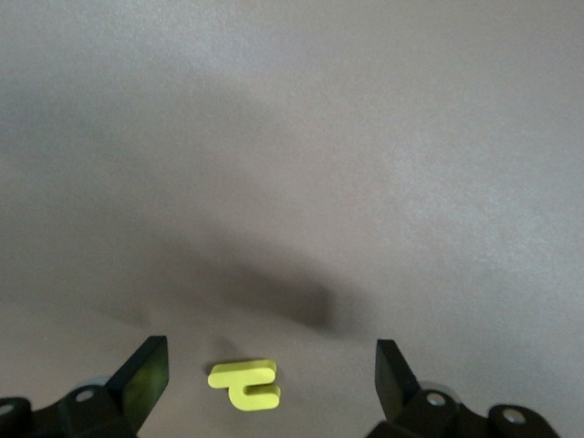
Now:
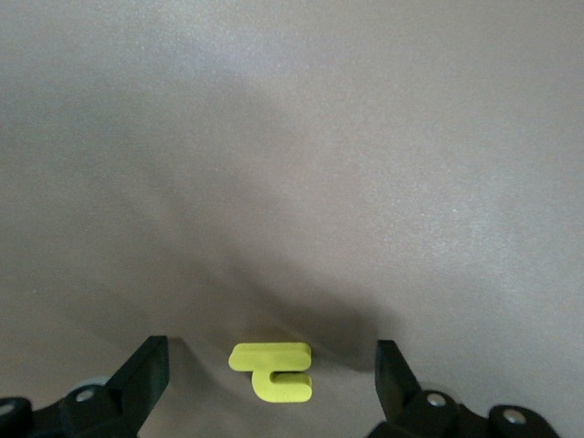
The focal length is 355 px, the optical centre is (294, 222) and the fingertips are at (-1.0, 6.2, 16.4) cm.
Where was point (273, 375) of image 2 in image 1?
[246, 388]
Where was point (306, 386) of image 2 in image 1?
[274, 395]
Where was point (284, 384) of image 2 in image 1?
[256, 395]
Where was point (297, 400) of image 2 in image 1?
[268, 407]
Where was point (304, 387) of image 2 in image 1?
[273, 396]
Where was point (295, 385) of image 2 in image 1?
[265, 395]
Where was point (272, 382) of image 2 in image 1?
[245, 394]
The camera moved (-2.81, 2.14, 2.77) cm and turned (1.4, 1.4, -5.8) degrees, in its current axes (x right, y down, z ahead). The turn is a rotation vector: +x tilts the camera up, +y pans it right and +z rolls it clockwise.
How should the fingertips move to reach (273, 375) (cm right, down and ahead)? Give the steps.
Same point in image 1: (246, 388)
Lens distortion: small
With the camera's turn undone = (246, 388) rotated by (-1.4, -1.4, 5.8) degrees = (219, 393)
Disparity in x = 219 - 273 = -54 px
Pixels from centre = 219 - 294 = -75 px
Depth = (focal length × move right - pixels from centre × move ahead) / disparity = (355 × (-2.81) - (-75) × 2.77) / (-54) = (-997.55 - (-207.75)) / (-54) = -789.8 / (-54) = 14.6 cm
Right of the camera = (x - centre x) × depth / focal length = (273 - 294) × 14.6 / 355 = -0.9 cm
Down from the camera = (y - centre y) × depth / focal length = (375 - 222) × 14.6 / 355 = 6.3 cm
From the fingertips = (right, down, depth) - fingertips = (-0.9, 6.3, 14.6) - (-1.0, 6.2, 16.4) = (0.1, 0.1, -1.8) cm
Between the fingers? yes
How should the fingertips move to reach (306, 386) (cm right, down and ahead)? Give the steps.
Same point in image 1: (274, 395)
Lens distortion: small
With the camera's turn undone = (274, 395) rotated by (-1.4, -1.4, 5.8) degrees = (247, 403)
Disparity in x = 247 - 306 = -59 px
Pixels from centre = 247 - 294 = -47 px
Depth = (focal length × move right - pixels from centre × move ahead) / disparity = (355 × (-2.81) - (-47) × 2.77) / (-59) = (-997.55 - (-130.19)) / (-59) = -867.36 / (-59) = 14.7 cm
Right of the camera = (x - centre x) × depth / focal length = (306 - 294) × 14.7 / 355 = 0.5 cm
Down from the camera = (y - centre y) × depth / focal length = (386 - 222) × 14.7 / 355 = 6.8 cm
From the fingertips = (right, down, depth) - fingertips = (0.5, 6.8, 14.7) - (-1.0, 6.2, 16.4) = (1.5, 0.6, -1.7) cm
Between the fingers? yes
